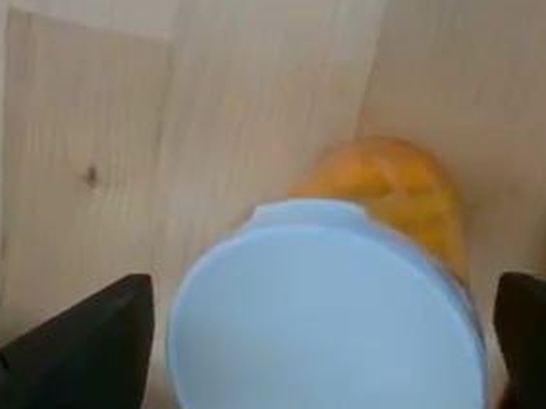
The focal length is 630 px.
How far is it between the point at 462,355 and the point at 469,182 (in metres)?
0.068

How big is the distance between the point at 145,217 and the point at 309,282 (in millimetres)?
94

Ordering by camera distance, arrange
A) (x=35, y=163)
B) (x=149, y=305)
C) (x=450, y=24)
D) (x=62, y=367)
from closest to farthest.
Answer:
(x=62, y=367) → (x=149, y=305) → (x=450, y=24) → (x=35, y=163)

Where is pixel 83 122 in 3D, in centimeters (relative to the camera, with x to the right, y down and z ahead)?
(-5.0, -2.2, 16.3)

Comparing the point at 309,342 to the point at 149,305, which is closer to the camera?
the point at 309,342

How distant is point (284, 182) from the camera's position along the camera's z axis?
0.152m

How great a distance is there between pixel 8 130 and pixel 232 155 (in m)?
0.066

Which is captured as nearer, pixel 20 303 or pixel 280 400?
pixel 280 400

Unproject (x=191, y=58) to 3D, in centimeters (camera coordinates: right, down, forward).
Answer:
(-2.0, -3.5, 14.9)

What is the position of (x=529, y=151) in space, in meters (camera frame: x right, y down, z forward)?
(0.055, -0.011, 0.134)

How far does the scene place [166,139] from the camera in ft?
0.519

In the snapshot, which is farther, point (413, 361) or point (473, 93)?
point (473, 93)

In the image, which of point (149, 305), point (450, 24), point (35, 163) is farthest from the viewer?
point (35, 163)

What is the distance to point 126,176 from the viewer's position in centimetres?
16.5

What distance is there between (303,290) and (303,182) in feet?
0.218

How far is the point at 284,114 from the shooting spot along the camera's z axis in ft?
0.483

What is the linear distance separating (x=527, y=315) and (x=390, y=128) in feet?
0.199

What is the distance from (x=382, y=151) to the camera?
0.133m

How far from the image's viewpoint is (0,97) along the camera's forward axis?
169 mm

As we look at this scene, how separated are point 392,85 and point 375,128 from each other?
0.034ft

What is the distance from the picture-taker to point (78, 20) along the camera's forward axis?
15.5cm

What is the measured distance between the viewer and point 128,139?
0.161m

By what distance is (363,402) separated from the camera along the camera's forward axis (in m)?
0.084
